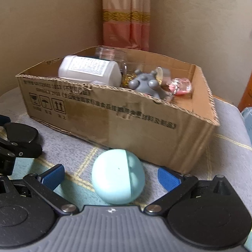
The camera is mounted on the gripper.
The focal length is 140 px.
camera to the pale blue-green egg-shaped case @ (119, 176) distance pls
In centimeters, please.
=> 12 centimeters
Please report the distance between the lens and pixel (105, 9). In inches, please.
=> 20 inches
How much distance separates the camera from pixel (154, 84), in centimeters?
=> 19 centimeters
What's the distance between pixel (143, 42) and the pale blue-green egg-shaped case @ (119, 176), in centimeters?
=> 72 centimeters
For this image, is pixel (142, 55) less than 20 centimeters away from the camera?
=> no
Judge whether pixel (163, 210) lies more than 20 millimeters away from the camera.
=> yes
